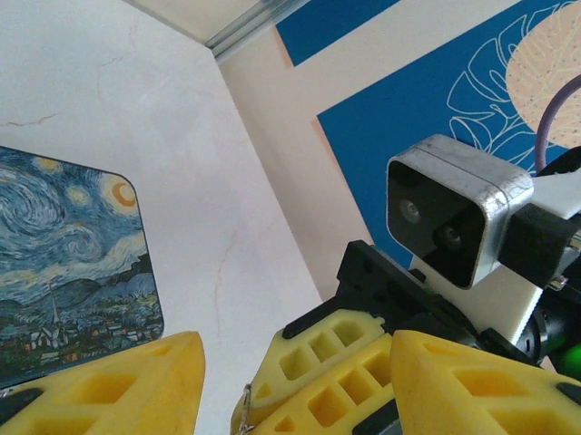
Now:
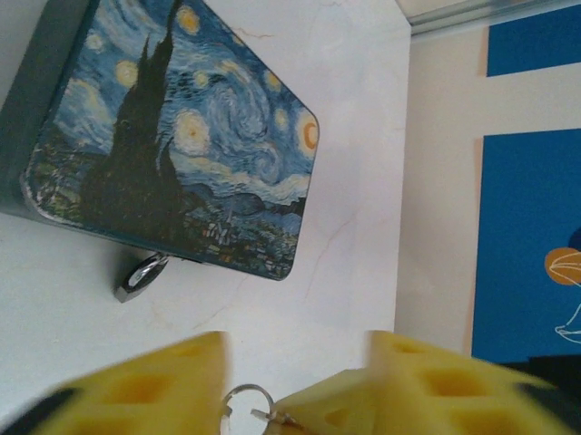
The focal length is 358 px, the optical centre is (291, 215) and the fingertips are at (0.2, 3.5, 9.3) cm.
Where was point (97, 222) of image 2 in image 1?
out of view
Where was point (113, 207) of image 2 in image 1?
out of view
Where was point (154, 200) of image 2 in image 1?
out of view
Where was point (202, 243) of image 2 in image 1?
[30, 358]
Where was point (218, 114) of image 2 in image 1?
out of view
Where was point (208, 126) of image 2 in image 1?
out of view
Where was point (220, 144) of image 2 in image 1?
[6, 252]
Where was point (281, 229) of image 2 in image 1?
[132, 295]
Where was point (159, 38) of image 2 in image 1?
out of view
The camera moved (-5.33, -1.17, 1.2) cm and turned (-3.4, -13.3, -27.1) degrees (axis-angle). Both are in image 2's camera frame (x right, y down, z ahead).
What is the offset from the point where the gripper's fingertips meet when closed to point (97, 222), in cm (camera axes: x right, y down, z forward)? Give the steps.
In image 1: out of view, so can't triangulate
Estimated depth ≈ 14.5 cm
Right of the camera = (x − centre x) × depth / focal length = (97 − 291) × 14.5 / 358 = -7.9 cm
Down from the camera = (y − centre y) × depth / focal length = (222 − 215) × 14.5 / 358 = 0.3 cm
From the fingertips = (right, down, depth) − fingertips = (-7.9, 0.3, 14.5) − (0.2, 3.5, 9.3) = (-8.1, -3.2, 5.2) cm
Is that point where the fingertips would close? no
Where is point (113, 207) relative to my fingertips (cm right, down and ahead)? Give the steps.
In image 1: out of view, so can't triangulate
Estimated depth ≈ 15.0 cm
Right of the camera = (x − centre x) × depth / focal length = (113 − 291) × 15.0 / 358 = -7.5 cm
Down from the camera = (y − centre y) × depth / focal length = (207 − 215) × 15.0 / 358 = -0.3 cm
From the fingertips = (right, down, depth) − fingertips = (-7.5, -0.3, 15.0) − (0.2, 3.5, 9.3) = (-7.7, -3.8, 5.7) cm
Is that point where the fingertips would close? no
